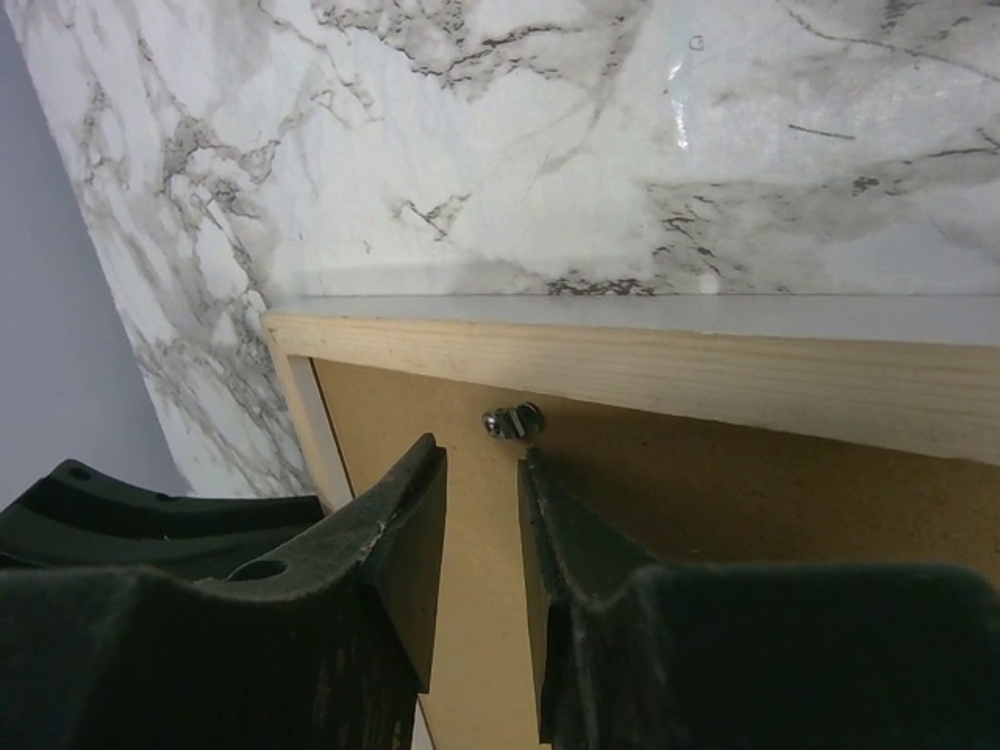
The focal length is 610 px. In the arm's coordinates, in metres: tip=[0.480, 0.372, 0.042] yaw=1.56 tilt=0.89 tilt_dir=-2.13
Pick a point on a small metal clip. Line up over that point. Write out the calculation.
Small metal clip: pixel (513, 419)
Going straight down, the gripper lands at: (508, 445)
Error right in the image ≈ 0.003 m
Error up in the image ≈ 0.009 m
Image right, in the arm's axes = (cos(yaw), sin(yaw)) = (cos(1.56), sin(1.56)) = (0.011, 1.000)
Image up, in the arm's axes = (-sin(yaw), cos(yaw)) = (-1.000, 0.011)
Move = error right × image right + error up × image up = 0.003 × (0.011, 1.000) + 0.009 × (-1.000, 0.011) = (-0.009, 0.003) m
Target = tip + move = (0.480, 0.372) + (-0.009, 0.003) = (0.471, 0.375) m
Length of the move = √((-0.009)² + 0.003²) = 0.009 m
Lined up before the move (within 0.02 m)? 0.009 < 0.02, so yes
